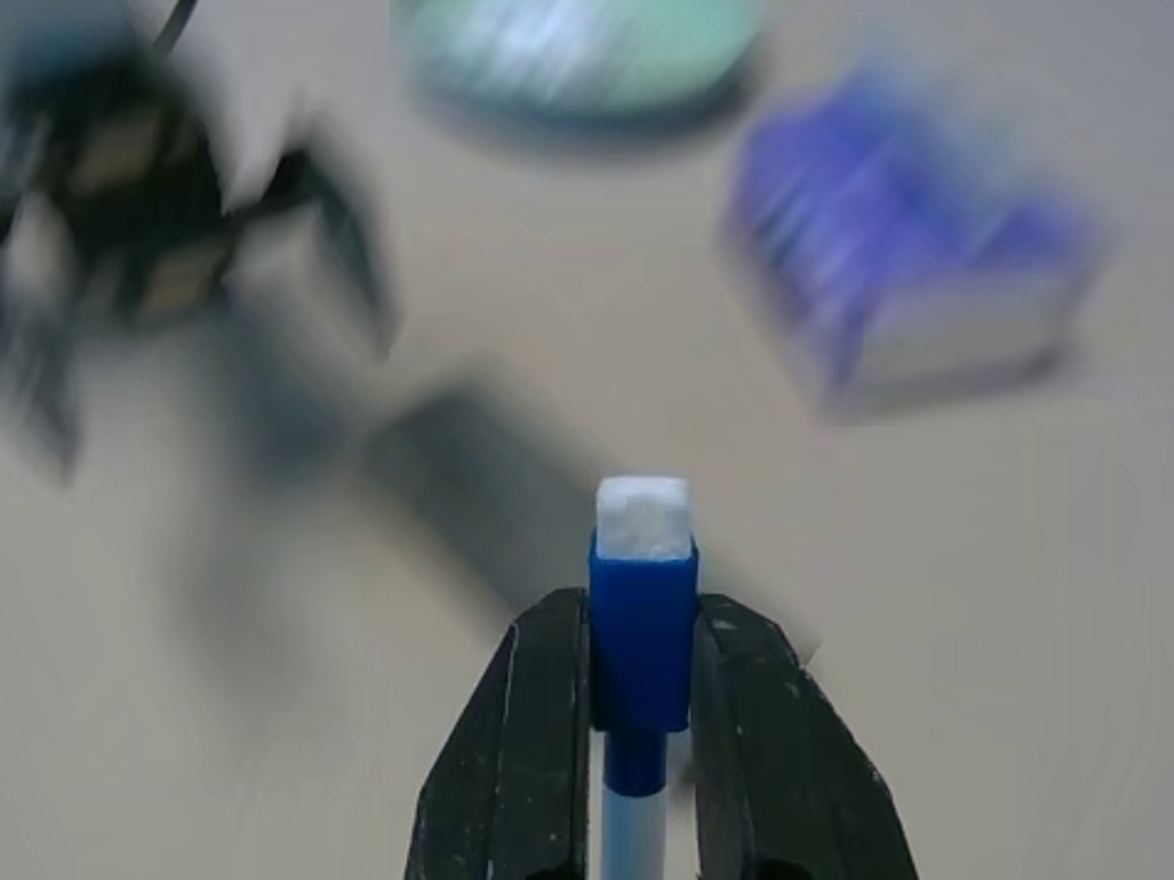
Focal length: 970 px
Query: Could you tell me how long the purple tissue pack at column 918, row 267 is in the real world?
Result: about 135mm
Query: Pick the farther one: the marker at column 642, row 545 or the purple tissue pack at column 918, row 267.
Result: the purple tissue pack
